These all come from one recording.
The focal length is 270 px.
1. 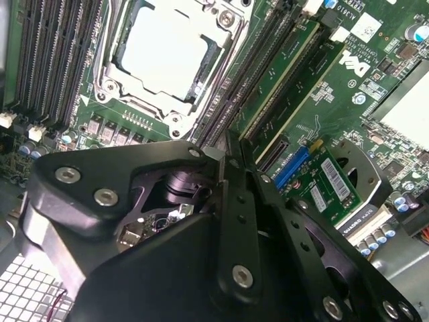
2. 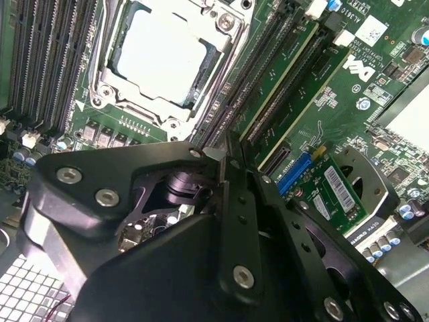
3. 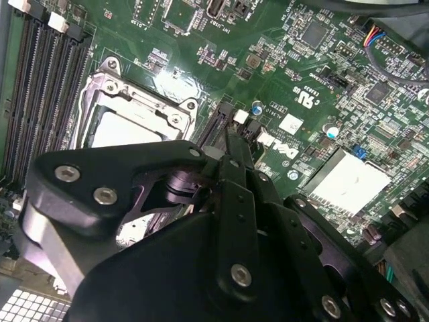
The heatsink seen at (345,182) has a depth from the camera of 7.7 inches.
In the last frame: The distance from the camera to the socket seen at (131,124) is 7.1 inches.
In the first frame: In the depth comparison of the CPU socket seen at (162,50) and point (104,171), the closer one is point (104,171).
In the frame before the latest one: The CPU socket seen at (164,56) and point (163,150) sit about 2.7 inches from each other.
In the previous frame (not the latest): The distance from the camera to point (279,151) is 7.0 inches.
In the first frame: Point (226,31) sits 5.9 inches from the camera.
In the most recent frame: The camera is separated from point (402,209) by 8.3 inches.
